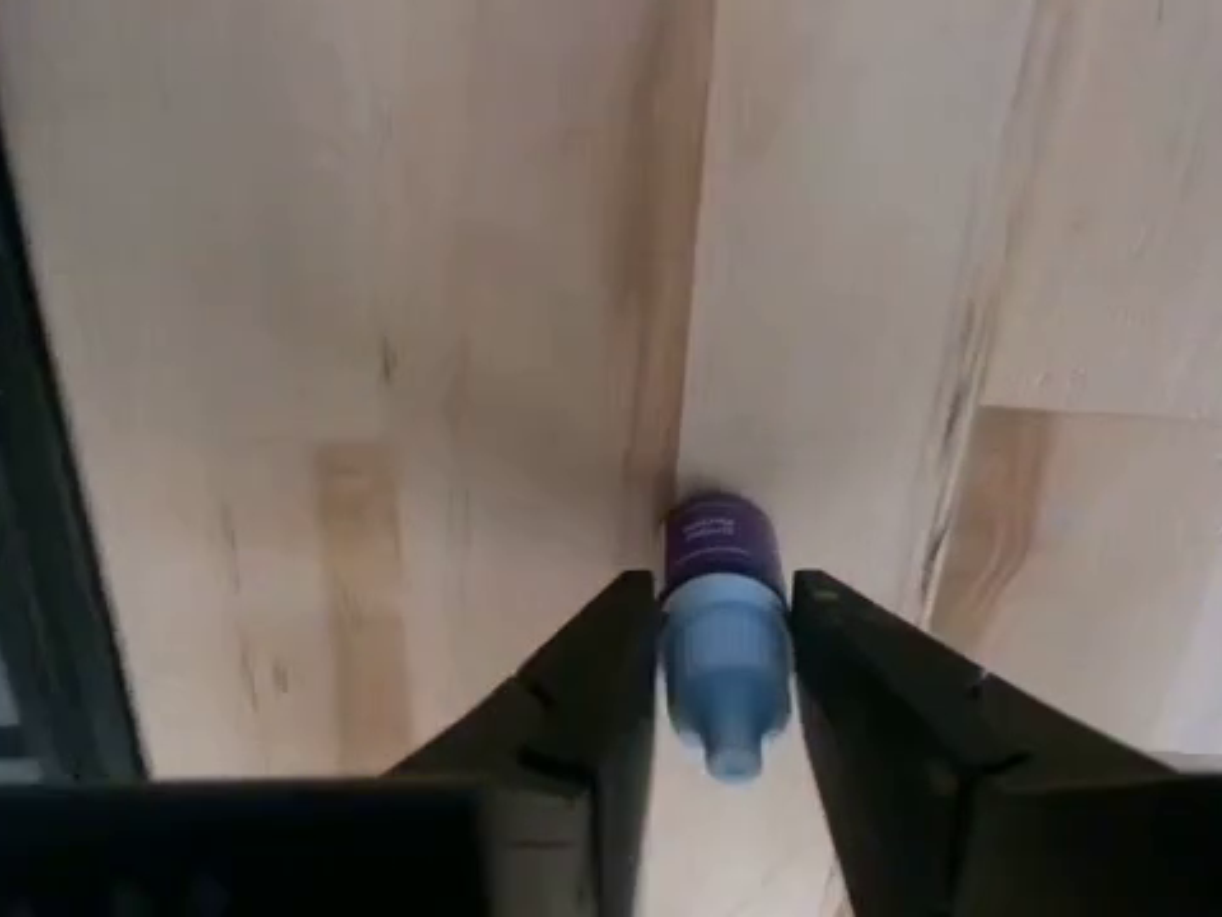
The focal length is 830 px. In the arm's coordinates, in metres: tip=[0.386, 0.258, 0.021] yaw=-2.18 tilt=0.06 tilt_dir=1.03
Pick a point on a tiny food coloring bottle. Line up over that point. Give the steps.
Tiny food coloring bottle: at (716, 554)
Spot straight below the gripper: (732, 603)
Gap right in the picture ~ -0.002 m
Gap up in the picture ~ 0.007 m
Picture right, in the arm's axes = (cos(yaw), sin(yaw)) = (cos(-2.18), sin(-2.18)) = (-0.572, -0.820)
Picture up, in the arm's axes = (-sin(yaw), cos(yaw)) = (0.820, -0.572)
Move = gap right * picture right + gap up * picture up = -0.002 * (-0.572, -0.820) + 0.007 * (0.820, -0.572) = (0.007, -0.002) m
New position = tip + move = (0.386, 0.258) + (0.007, -0.002) = (0.393, 0.256) m
Distance to move = sqrt(0.007**2 + (-0.002)**2) = 0.007 m
Already lined up (within 0.02 m)? 0.007 < 0.02, so yes
